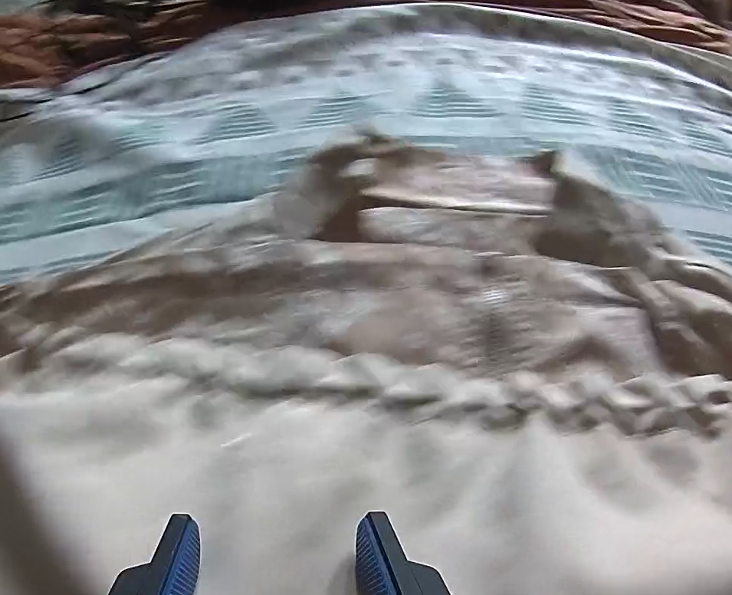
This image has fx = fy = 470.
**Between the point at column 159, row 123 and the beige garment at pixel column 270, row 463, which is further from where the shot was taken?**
The point at column 159, row 123.

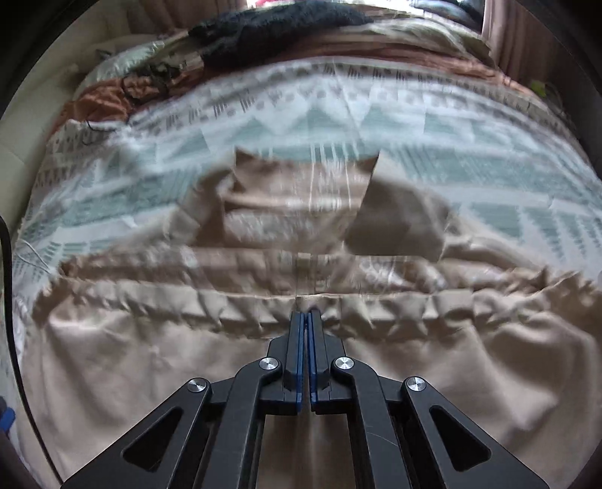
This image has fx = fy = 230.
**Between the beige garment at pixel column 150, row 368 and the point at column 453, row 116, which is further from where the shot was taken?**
The point at column 453, row 116.

